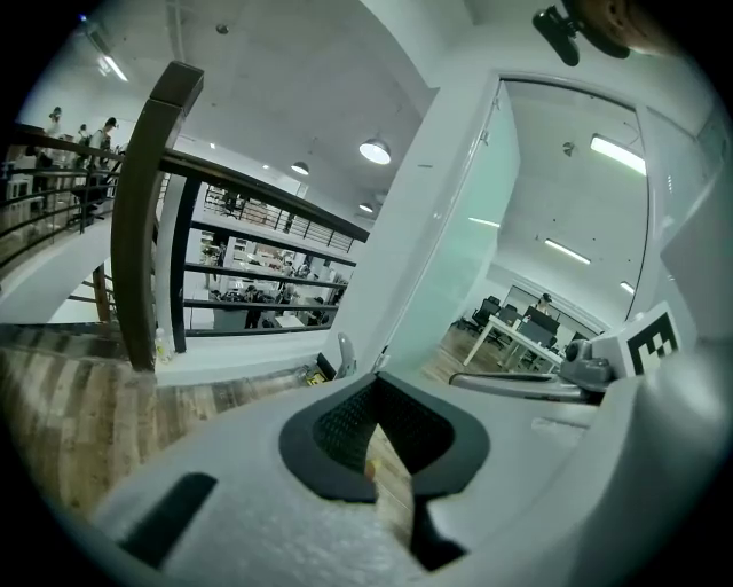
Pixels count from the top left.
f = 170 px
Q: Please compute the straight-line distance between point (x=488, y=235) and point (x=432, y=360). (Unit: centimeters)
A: 154.0 cm.
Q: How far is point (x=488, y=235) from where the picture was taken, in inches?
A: 48.8 in.
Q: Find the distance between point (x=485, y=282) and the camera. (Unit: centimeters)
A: 478.4 cm.
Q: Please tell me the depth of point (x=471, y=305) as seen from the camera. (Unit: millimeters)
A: 4950 mm.
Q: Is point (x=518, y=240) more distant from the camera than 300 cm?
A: Yes.
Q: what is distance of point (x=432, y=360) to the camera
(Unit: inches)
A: 78.9 in.
